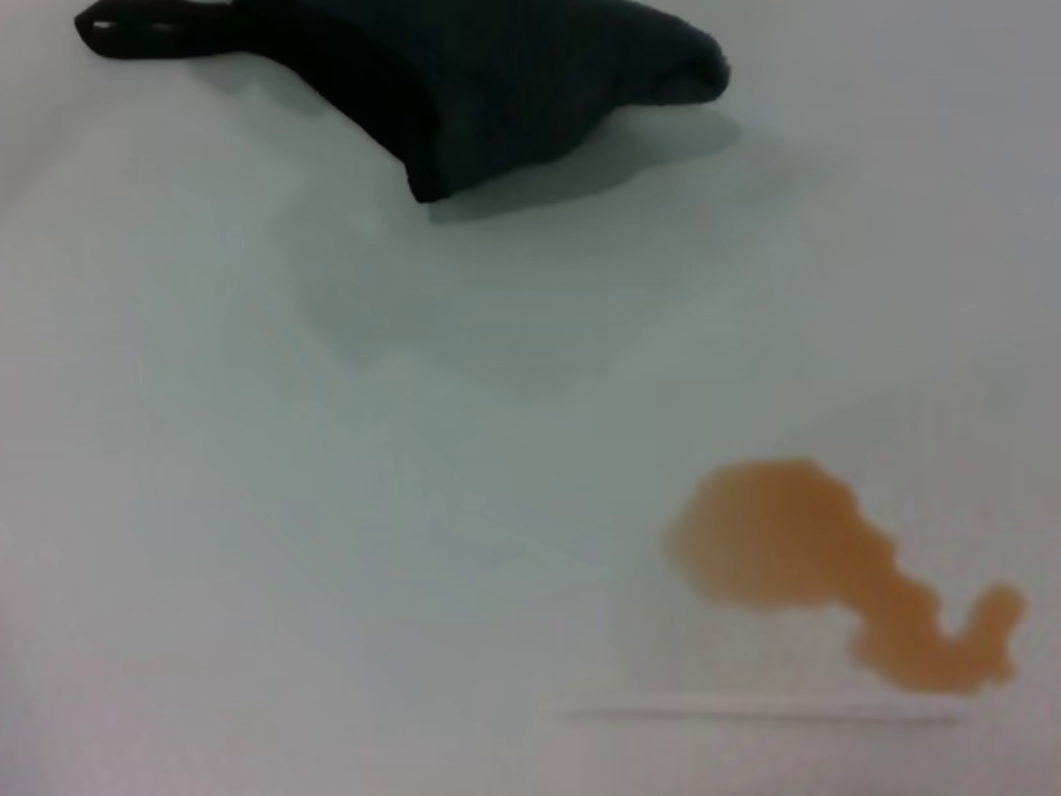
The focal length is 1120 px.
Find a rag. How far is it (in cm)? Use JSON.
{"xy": [478, 37], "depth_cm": 26.4}
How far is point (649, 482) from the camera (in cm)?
24.3
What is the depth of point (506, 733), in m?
0.221
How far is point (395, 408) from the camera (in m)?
0.252
